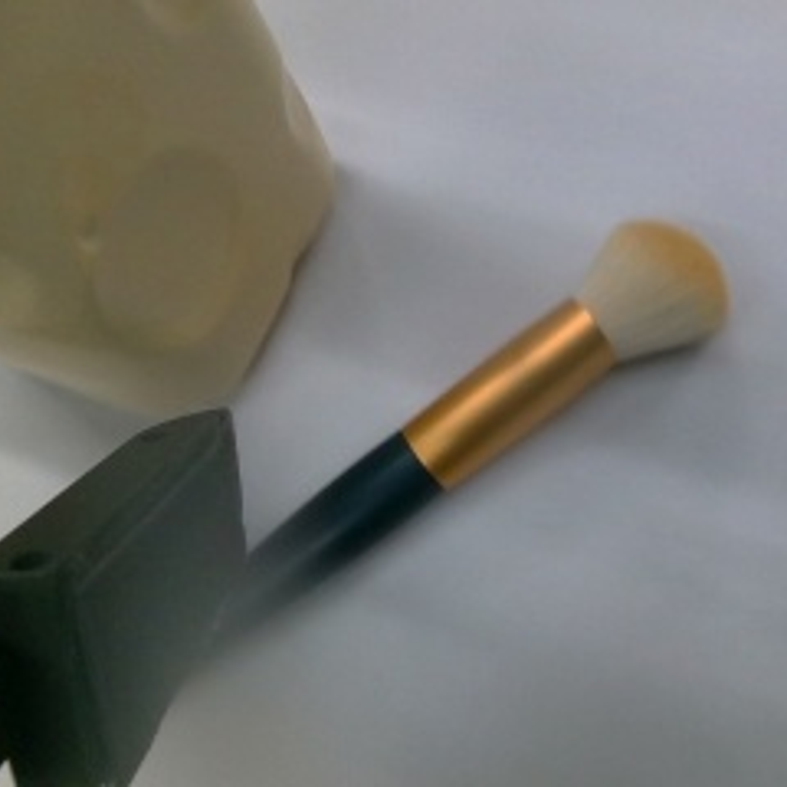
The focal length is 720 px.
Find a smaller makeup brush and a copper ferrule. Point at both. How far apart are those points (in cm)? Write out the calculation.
Smaller makeup brush: at (647, 306), depth ~ 14.6 cm
Copper ferrule: at (552, 362), depth ~ 14.8 cm
Offset across the image ~ 2.2 cm
Depth offset = 14.8 - 14.6 = 0.2 cm
Straight-line distance = sqrt(offset across the image**2 + depth offset**2) = sqrt(2.2**2 + 0.2**2) = 2.2 cm
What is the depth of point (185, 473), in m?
0.079
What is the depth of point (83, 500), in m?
0.071
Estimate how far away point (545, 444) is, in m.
0.162
